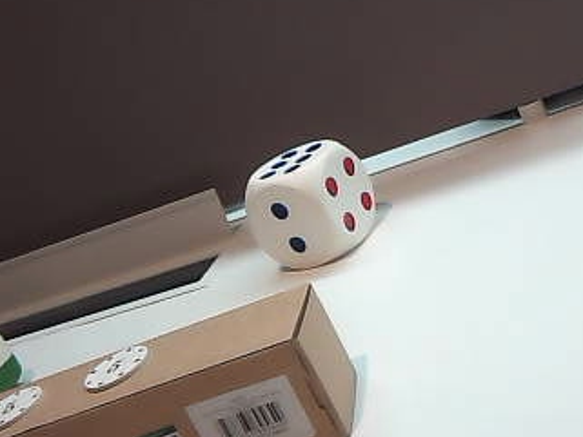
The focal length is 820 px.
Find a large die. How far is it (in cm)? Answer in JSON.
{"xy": [313, 194], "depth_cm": 64.2}
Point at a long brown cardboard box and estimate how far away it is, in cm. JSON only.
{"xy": [237, 394], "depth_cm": 43.3}
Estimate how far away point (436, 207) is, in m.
0.68
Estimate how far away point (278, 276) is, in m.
0.69
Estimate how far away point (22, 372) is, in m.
0.74
